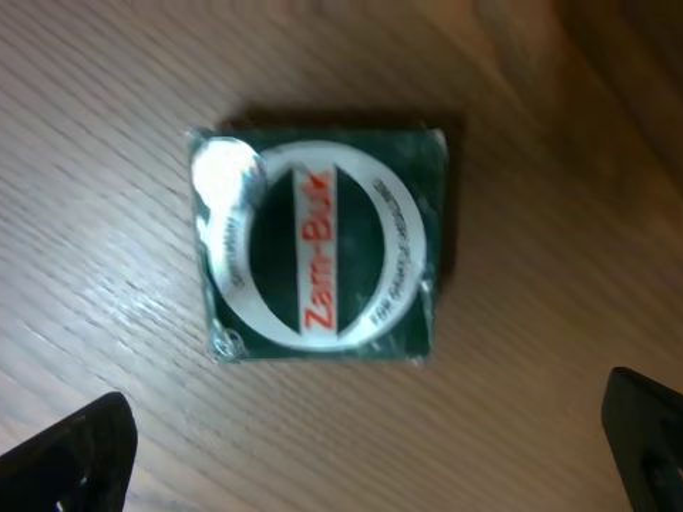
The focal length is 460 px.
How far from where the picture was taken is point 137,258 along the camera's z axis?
0.144 meters

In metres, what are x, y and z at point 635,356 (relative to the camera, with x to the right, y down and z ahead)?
(0.104, 0.036, 0.160)

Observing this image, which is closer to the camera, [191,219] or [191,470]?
[191,219]

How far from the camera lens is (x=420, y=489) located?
6.88 inches

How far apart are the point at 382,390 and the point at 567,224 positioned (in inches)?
3.25

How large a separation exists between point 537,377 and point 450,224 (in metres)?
0.066

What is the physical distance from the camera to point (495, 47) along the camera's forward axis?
128 mm

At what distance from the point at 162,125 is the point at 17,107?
40 mm

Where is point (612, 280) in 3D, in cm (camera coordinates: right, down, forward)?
(9.1, 0.8, 15.1)

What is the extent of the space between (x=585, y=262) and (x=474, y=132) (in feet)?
0.189

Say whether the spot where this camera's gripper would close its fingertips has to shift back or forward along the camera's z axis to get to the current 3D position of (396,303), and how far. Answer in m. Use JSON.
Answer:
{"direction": "forward", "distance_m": 0.029}

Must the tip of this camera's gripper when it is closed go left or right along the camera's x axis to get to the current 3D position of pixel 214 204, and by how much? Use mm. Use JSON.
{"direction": "left", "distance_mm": 34}

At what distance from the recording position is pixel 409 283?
0.400 ft

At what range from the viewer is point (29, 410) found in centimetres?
15.9

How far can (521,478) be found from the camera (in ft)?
0.574

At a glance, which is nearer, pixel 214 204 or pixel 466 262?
pixel 214 204

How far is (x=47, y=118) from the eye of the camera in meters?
0.131

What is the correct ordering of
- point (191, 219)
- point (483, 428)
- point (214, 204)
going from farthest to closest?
point (483, 428), point (191, 219), point (214, 204)

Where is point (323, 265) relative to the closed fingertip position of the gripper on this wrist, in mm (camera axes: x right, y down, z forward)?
(-7, -32, 25)

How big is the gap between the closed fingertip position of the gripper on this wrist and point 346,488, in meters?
0.095

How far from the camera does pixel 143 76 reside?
0.419 ft

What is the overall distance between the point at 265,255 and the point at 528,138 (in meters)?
0.085

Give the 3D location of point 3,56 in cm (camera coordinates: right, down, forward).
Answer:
(-9.1, -5.4, 12.5)

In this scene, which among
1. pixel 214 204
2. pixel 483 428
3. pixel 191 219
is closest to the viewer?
pixel 214 204

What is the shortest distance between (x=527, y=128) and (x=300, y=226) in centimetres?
7.4

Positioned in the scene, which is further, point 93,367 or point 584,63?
point 93,367

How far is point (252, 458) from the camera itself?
0.551 feet
